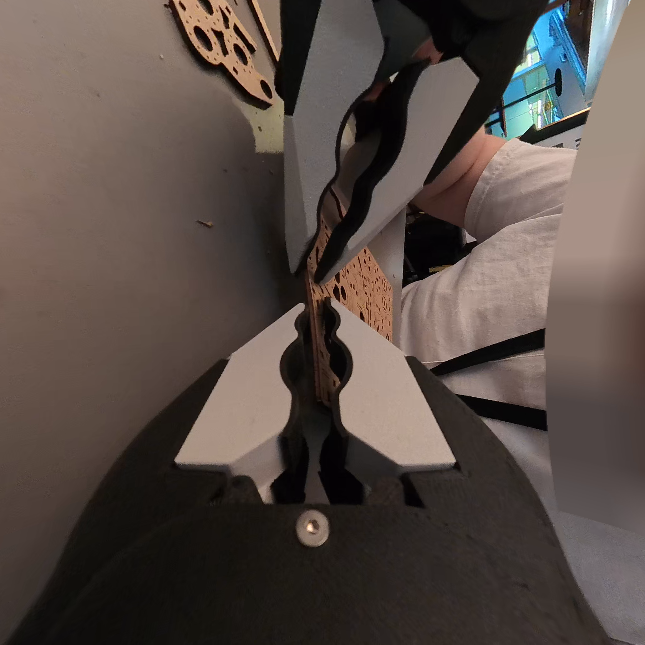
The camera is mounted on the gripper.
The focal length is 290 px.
### Of point (299, 29) and point (274, 313), which has the smaller depth?
point (299, 29)

### How far does the camera sit from point (87, 252)? (in metres)
0.091 m

### Where along the depth axis is point (36, 251), counting from the camera? (in metres)
0.081 m

